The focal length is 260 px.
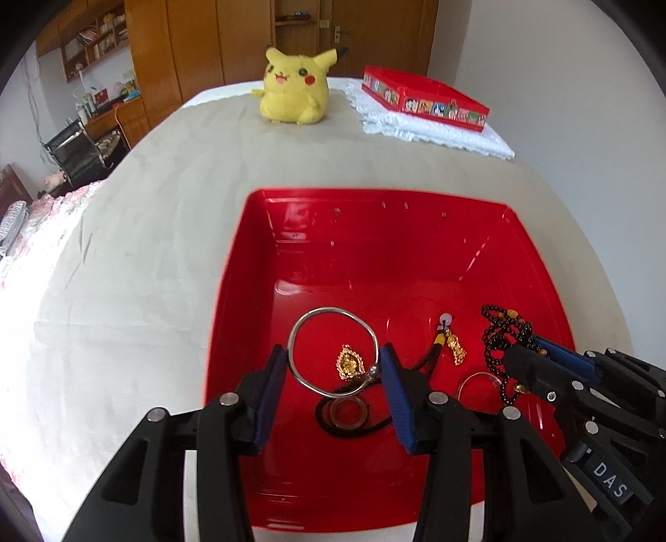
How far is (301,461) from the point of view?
147mm

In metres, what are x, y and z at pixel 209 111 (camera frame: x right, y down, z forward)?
(-0.319, -0.442, 0.487)

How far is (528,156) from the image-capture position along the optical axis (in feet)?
2.90

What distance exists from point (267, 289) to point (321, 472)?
0.507ft

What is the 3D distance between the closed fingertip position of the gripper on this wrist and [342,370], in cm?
6.1

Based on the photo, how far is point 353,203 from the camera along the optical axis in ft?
0.69

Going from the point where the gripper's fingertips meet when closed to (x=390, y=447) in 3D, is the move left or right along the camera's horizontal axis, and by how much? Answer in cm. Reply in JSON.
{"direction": "right", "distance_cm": 4.1}

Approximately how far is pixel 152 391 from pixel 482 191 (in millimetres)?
478

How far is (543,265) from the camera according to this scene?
164 mm

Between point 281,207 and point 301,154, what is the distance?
0.614 feet

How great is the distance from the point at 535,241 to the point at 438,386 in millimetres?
271

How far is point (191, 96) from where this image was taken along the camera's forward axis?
1.30 m

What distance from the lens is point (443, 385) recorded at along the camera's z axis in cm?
17.9

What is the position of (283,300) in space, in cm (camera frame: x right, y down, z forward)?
(-4.3, 1.4, 21.5)

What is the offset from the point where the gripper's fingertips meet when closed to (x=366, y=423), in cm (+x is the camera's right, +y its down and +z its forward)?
(2.4, 6.6, 3.3)

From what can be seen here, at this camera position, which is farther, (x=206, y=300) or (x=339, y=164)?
(x=339, y=164)

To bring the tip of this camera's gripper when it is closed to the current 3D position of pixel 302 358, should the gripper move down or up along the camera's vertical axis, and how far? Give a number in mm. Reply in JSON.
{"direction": "down", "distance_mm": 22}

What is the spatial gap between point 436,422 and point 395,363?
0.119 feet

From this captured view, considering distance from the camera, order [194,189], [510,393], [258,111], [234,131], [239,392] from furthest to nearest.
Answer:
[258,111]
[234,131]
[194,189]
[510,393]
[239,392]

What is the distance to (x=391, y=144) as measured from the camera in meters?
0.38

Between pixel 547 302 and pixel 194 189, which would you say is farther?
pixel 194 189

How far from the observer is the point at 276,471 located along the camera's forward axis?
14.1 centimetres

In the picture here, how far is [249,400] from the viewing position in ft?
0.26

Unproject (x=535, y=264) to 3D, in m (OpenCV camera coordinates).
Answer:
(0.180, -0.017, 0.175)

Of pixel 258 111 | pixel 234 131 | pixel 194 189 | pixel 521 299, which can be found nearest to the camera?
pixel 521 299

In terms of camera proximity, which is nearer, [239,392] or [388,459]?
[239,392]

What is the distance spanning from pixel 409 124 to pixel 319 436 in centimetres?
47.6
